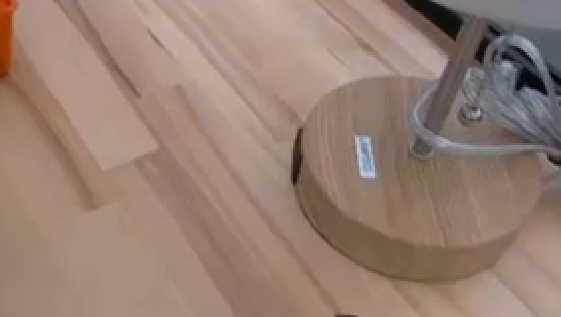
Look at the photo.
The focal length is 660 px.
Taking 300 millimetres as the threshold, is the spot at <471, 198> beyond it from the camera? yes
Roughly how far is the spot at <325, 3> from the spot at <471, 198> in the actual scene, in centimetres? 24.0 centimetres
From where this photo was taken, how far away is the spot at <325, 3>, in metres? 0.556 metres
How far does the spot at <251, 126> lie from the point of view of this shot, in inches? 17.6 inches
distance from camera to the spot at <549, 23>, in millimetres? 244 millimetres
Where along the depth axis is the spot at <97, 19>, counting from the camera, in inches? 20.0 inches
